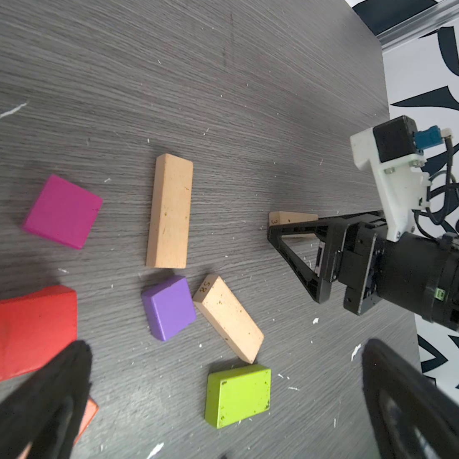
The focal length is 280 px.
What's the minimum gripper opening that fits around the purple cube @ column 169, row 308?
3.2 centimetres
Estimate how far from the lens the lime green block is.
22.0 centimetres
